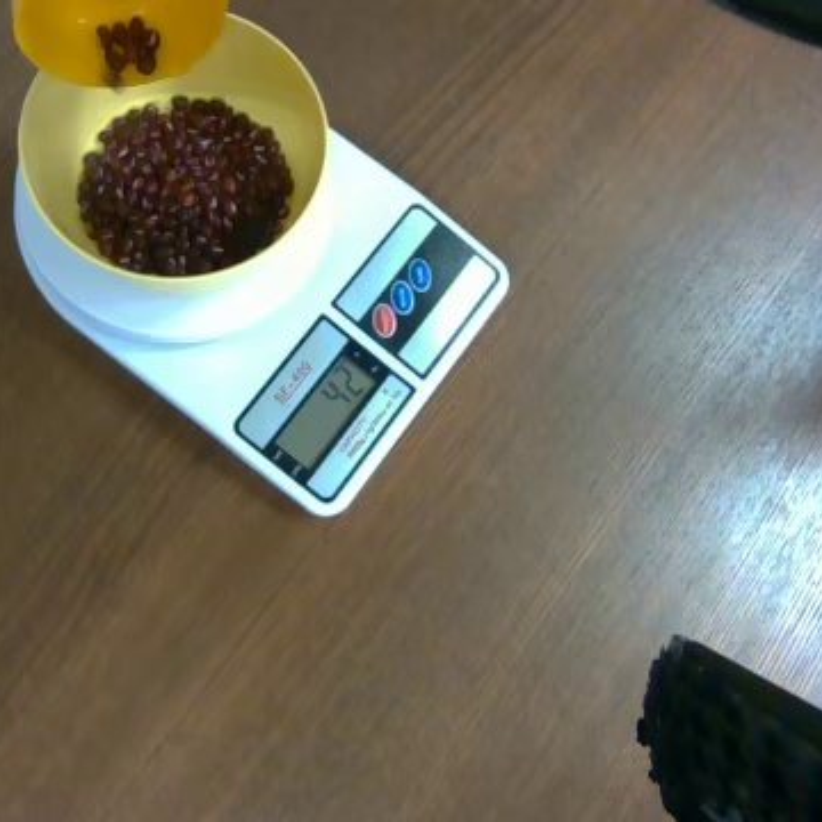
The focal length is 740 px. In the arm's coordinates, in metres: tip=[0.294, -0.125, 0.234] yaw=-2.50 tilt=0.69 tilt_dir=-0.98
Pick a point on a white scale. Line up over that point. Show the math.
White scale: at (307, 368)
Where the gripper would land: (289, 614)
Gap right in the picture ≈ 0.006 m
Gap up in the picture ≈ 0.108 m
Picture right, in the arm's axes = (cos(yaw), sin(yaw)) = (cos(-2.50), sin(-2.50)) = (-0.801, -0.598)
Picture up, in the arm's axes = (-sin(yaw), cos(yaw)) = (0.598, -0.801)
Move = gap right · picture right + gap up · picture up = 0.006 · (-0.801, -0.598) + 0.108 · (0.598, -0.801) = (0.060, -0.090) m
New position = tip + move = (0.294, -0.125) + (0.060, -0.090) = (0.354, -0.215) m
Distance to move = √(0.060² + (-0.090)²) = 0.108 m
Lined up before the move (within 0.02 m)? 0.108 ≥ 0.02, so no
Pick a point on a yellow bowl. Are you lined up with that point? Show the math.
Yellow bowl: at (247, 71)
Where the gripper would land: (289, 614)
Gap right in the picture ≈ -0.022 m
Gap up in the picture ≈ 0.228 m
Picture right, in the arm's axes = (cos(yaw), sin(yaw)) = (cos(-2.50), sin(-2.50)) = (-0.801, -0.598)
Picture up, in the arm's axes = (-sin(yaw), cos(yaw)) = (0.598, -0.801)
Move = gap right · picture right + gap up · picture up = -0.022 · (-0.801, -0.598) + 0.228 · (0.598, -0.801) = (0.154, -0.169) m
New position = tip + move = (0.294, -0.125) + (0.154, -0.169) = (0.448, -0.294) m
Distance to move = √(0.154² + (-0.169)²) = 0.229 m
Lined up (within 0.02 m)? 0.229 ≥ 0.02, so no
